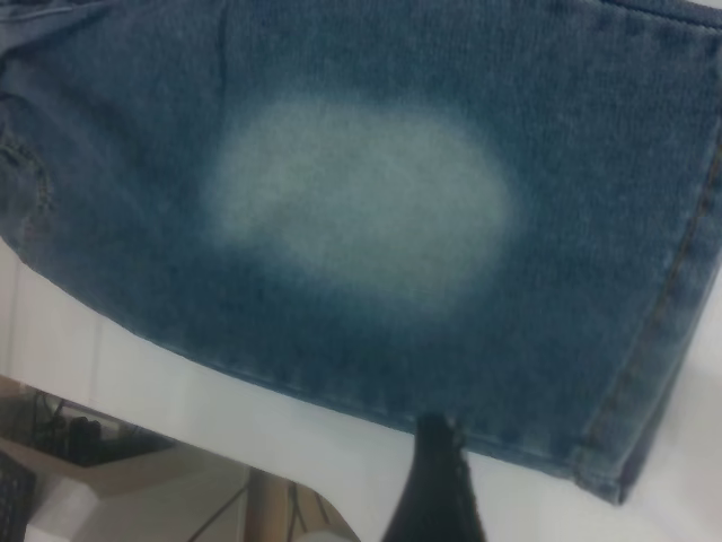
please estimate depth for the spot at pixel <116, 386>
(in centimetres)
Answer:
45.4 cm
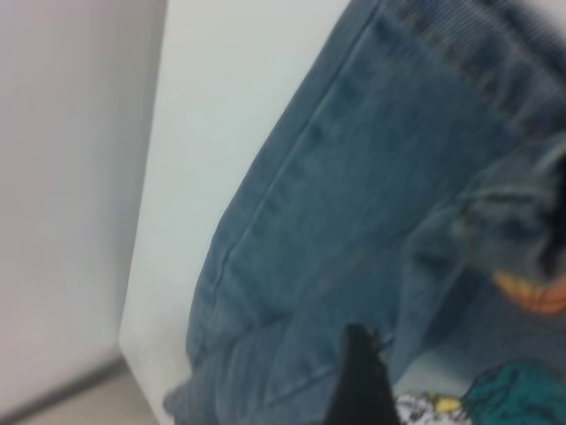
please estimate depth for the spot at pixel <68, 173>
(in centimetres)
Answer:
39.8 cm
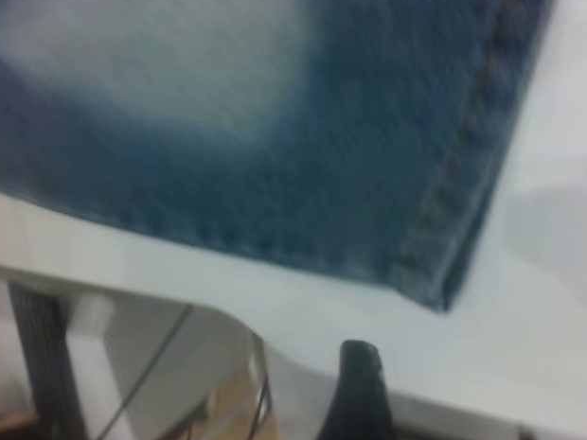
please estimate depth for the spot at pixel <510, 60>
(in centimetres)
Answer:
20.3 cm
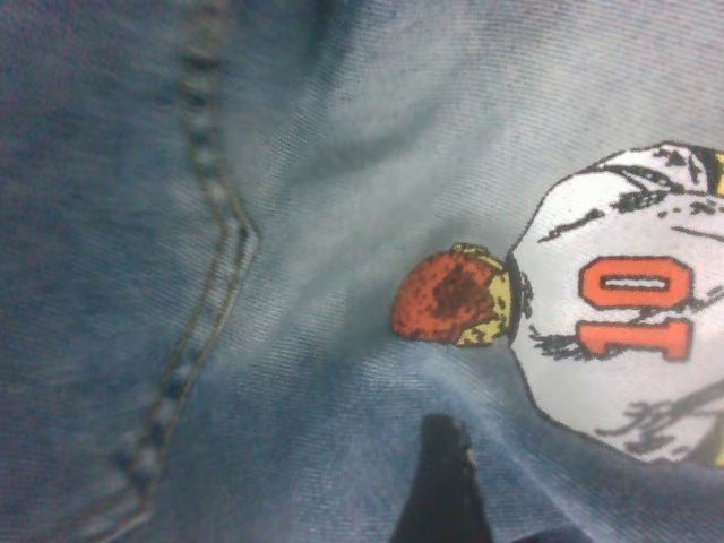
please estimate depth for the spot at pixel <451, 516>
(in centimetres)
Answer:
9.0 cm
